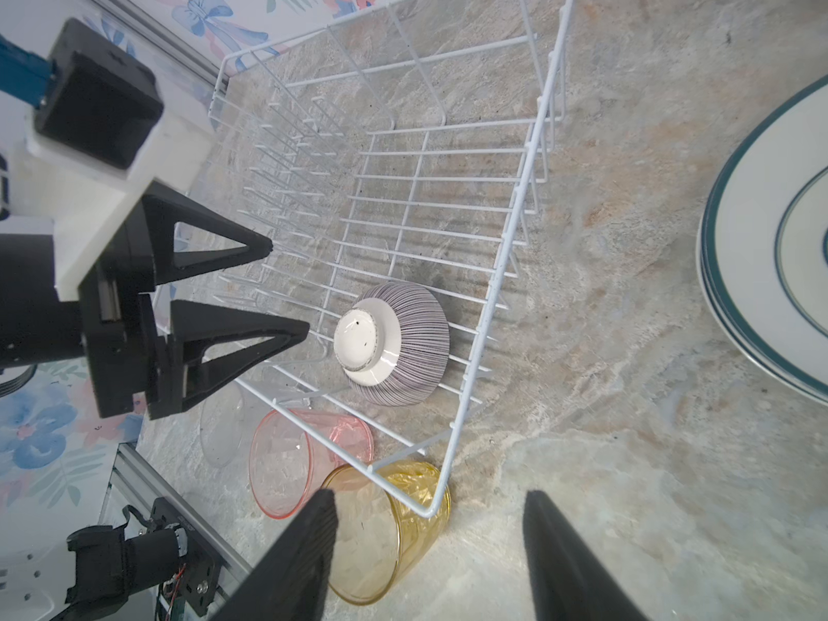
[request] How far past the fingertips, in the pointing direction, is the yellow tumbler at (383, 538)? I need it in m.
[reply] around 0.081 m
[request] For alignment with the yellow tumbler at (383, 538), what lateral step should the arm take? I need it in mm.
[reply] 28 mm to the left
